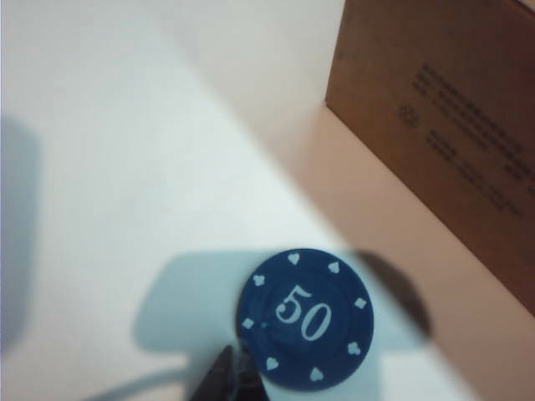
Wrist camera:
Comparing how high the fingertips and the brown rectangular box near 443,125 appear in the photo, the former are lower.
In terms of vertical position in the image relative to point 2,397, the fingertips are further up.
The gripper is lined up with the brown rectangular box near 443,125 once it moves 0.052m right and 0.047m up.
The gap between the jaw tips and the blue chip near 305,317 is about 0.022m.
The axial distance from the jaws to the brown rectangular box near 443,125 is 0.031m.
